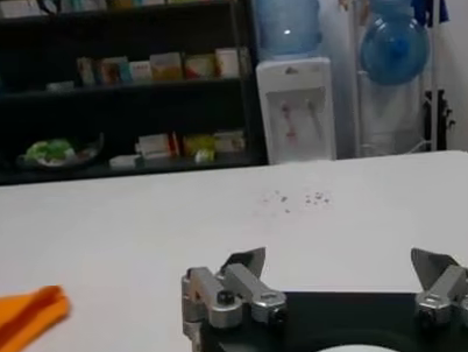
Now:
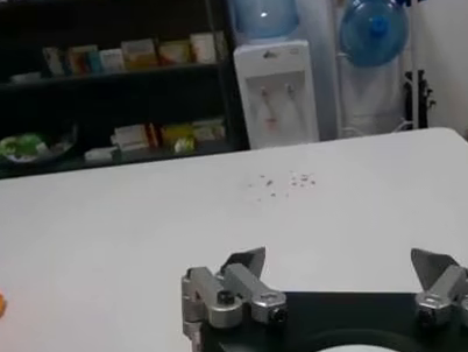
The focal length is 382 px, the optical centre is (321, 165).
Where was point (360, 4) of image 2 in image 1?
[382, 23]
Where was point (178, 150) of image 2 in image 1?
[199, 161]
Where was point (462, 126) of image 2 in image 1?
out of view
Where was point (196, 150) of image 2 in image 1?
[216, 162]
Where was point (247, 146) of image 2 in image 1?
[265, 160]
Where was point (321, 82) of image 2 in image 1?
[341, 98]
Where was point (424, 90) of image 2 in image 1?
[443, 110]
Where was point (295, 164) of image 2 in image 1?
[311, 182]
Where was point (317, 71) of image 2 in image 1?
[337, 88]
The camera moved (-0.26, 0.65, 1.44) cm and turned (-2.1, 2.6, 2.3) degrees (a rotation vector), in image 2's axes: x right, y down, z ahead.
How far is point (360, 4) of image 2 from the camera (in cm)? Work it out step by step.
Same point in image 1: (382, 23)
Lens distortion: small
Without the rotation = (382, 23) rotated by (2.1, -2.6, -2.3) degrees = (359, 6)
Parallax in y = 6 - 4 = 2 px, too small to triangulate
Depth ≈ 153.3 cm
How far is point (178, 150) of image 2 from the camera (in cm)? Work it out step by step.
Same point in image 1: (199, 161)
Lens distortion: small
Without the rotation = (199, 161) rotated by (2.1, -2.6, -2.3) degrees = (179, 152)
Parallax in y = 152 - 150 = 2 px, too small to triangulate
Depth ≈ 172.8 cm
